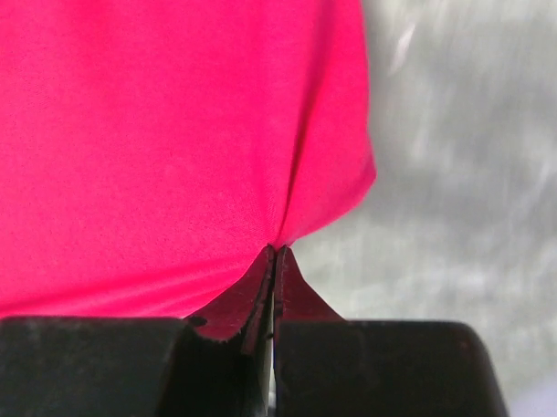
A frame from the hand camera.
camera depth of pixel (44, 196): 0.19 metres
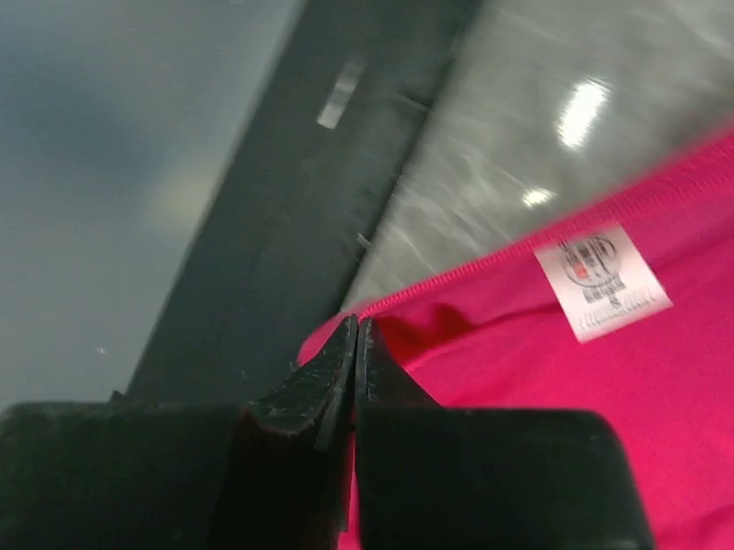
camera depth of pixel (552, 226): 0.31 metres
